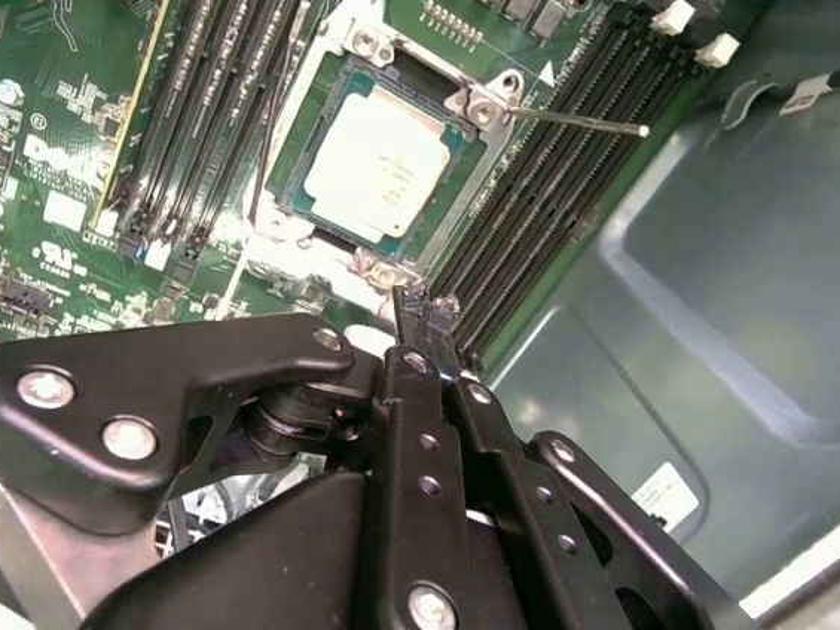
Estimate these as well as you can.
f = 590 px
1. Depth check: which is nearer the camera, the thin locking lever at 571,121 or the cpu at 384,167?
The closer one is the thin locking lever.
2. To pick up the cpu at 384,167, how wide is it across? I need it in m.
Approximately 0.042 meters.
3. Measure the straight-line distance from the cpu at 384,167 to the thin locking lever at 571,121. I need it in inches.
Roughly 2.6 inches in a straight line.
